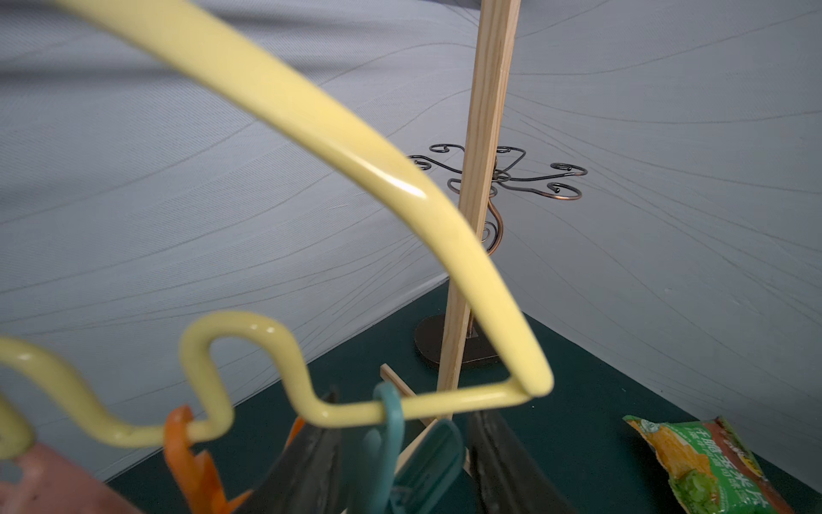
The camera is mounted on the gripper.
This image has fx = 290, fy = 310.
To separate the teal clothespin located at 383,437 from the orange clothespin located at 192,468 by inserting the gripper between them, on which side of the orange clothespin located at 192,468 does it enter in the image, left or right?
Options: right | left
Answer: right
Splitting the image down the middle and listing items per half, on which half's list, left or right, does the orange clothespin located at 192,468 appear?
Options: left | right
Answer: left
